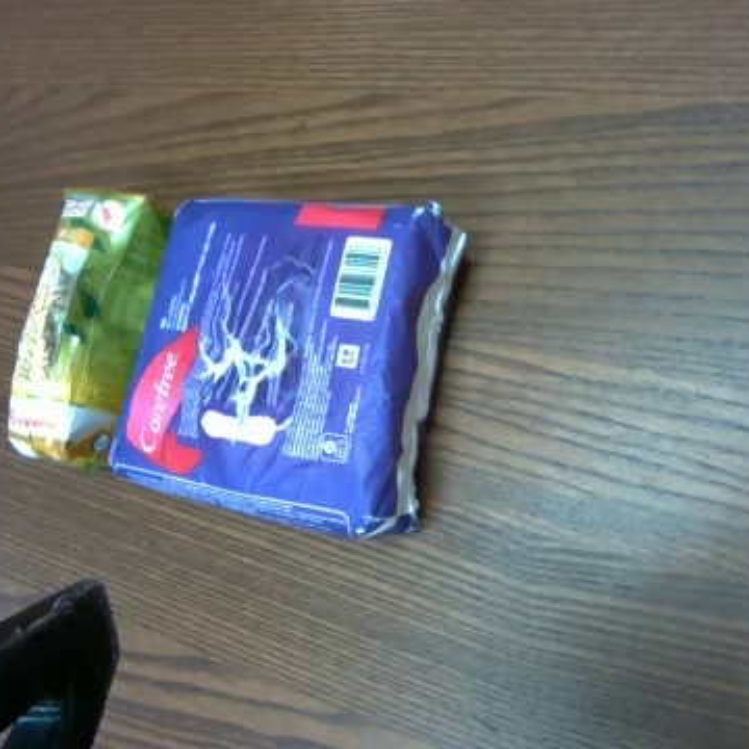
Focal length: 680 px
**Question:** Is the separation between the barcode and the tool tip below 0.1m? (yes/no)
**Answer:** No

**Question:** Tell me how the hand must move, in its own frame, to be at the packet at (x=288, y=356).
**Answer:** Left: 0.058m / down: 0.031m / forward: 0.164m

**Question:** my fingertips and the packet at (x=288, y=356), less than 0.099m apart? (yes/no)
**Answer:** No

